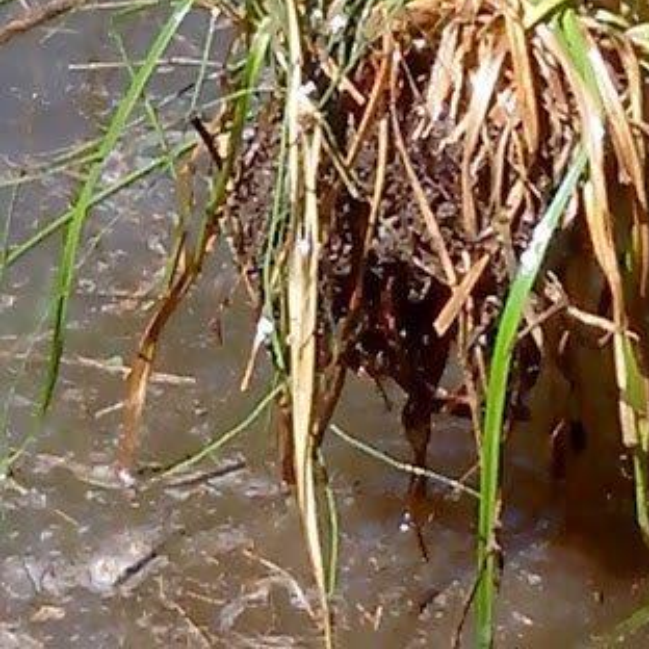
From one end to the other, the dark brown root @ (421, 215) is roughly 0.6 ft.
The dark brown root @ (421, 215) is at a depth of 5.2 ft.
The breadth of the dark brown root @ (421, 215) is about 0.4 ft.
The blade of grass in foreground @ (113, 142) lies at a distance from the dark brown root @ (421, 215) of about 0.5 ft.
